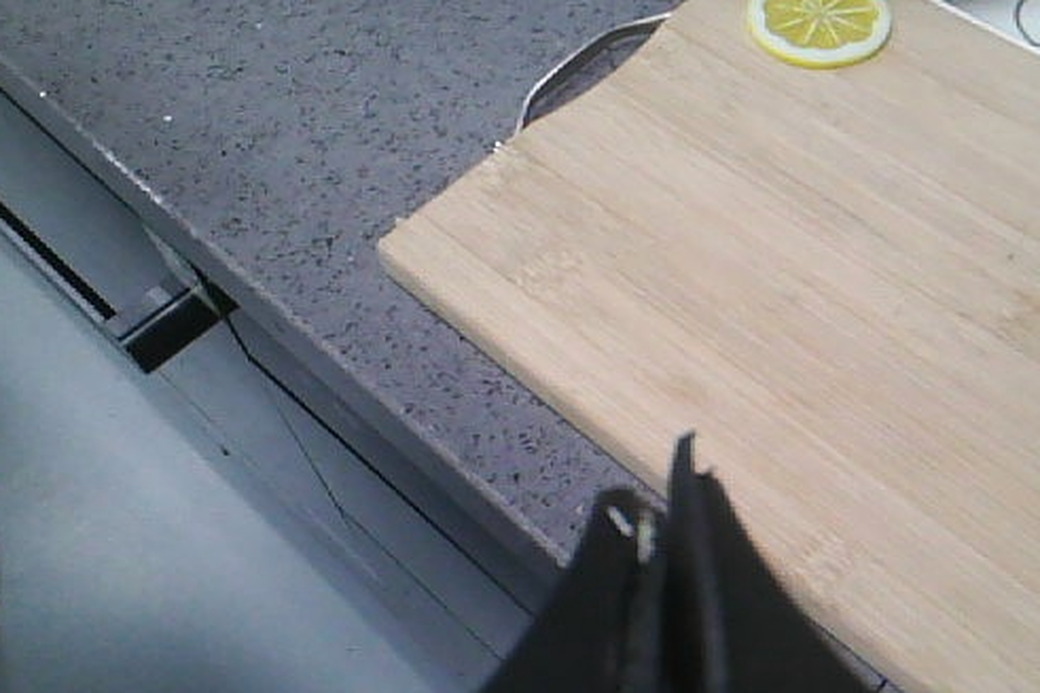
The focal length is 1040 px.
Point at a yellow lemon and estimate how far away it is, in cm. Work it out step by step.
Location: (816, 18)
Opposite edges: (748, 19), (890, 19)
Apparent size = 890 - 748 = 142 px
Physical size ≈ 5.8 cm
Depth = focal length · physical size / apparent size = 1040 · 5.8 / 142 = 42.5 cm
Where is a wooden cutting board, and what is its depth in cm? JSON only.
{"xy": [981, 333], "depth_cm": 34.3}
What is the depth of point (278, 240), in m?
0.385
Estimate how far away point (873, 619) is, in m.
0.289
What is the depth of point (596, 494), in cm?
32.7
